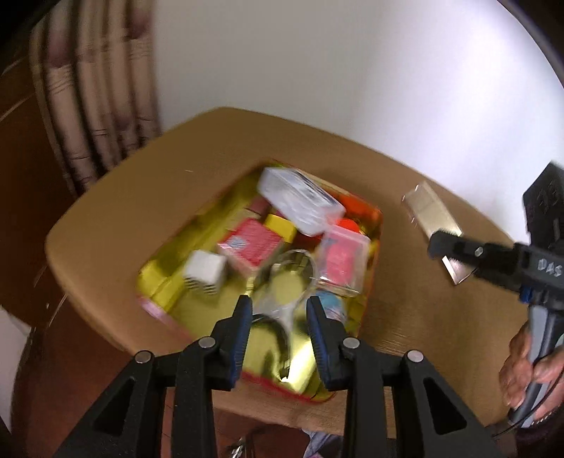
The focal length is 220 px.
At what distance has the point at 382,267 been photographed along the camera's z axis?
0.266 metres

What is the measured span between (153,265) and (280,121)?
477 millimetres

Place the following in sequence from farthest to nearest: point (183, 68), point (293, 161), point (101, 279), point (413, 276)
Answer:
point (183, 68) > point (293, 161) > point (413, 276) > point (101, 279)

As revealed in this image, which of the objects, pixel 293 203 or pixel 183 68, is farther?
pixel 183 68

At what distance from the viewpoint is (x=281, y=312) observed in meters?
0.209

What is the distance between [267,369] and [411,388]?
15.9 centimetres

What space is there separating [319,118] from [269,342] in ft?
1.848

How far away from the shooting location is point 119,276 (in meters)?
0.208

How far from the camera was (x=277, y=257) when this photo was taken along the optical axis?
0.748 feet

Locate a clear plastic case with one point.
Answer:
(300, 201)

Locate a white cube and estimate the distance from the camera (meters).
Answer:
[206, 271], 0.198 meters

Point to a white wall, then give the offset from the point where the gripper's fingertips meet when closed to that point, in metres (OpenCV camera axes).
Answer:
(317, 70), offset (0.098, -0.479, 0.294)

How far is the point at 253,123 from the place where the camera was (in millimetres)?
483

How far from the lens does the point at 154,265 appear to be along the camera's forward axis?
206 millimetres

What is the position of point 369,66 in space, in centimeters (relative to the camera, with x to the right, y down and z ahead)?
(21.6, -42.5, 35.9)

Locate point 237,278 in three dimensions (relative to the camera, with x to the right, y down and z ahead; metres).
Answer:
(-0.047, 0.041, 0.227)

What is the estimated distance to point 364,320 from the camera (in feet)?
0.715

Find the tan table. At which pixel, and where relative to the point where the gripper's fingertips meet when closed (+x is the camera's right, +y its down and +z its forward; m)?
(141,197), offset (-0.222, -0.104, 0.157)

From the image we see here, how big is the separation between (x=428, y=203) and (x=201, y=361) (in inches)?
15.96

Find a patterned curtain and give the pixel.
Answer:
(95, 106)

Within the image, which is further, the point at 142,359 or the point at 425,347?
the point at 425,347

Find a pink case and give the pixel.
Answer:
(342,261)

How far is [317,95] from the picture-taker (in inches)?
18.79
